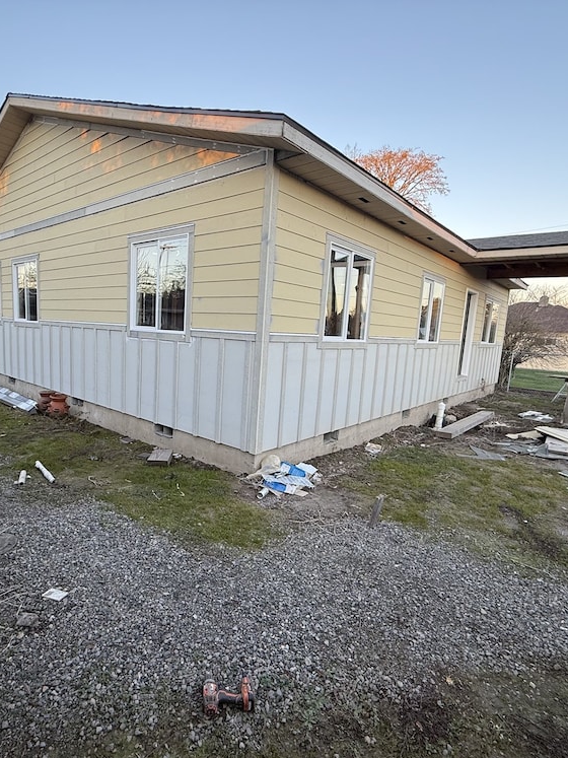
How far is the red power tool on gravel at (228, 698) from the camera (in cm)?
186.0
